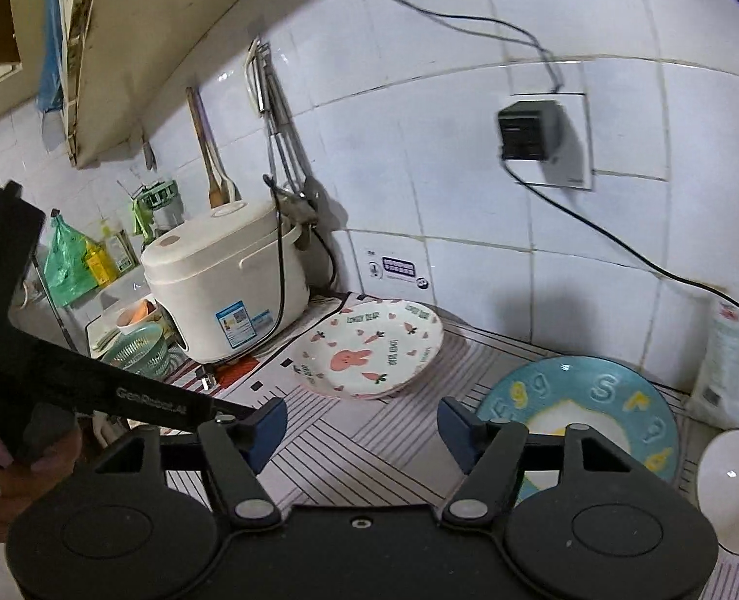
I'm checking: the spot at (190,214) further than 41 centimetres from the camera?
yes

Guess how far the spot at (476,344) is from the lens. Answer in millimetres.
Measured from the camera, the spot at (476,344) is 444 millimetres away.

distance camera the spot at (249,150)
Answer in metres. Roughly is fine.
From the viewpoint of this photo, the spot at (249,150) is 0.63 metres away.

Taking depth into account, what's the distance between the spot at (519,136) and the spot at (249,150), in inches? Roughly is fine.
Taking depth into account, the spot at (519,136) and the spot at (249,150) are 21 inches apart.

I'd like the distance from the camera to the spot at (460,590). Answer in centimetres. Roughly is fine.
The spot at (460,590) lies at roughly 4 centimetres from the camera.

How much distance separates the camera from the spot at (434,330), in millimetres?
The camera is separated from the spot at (434,330) by 459 millimetres.

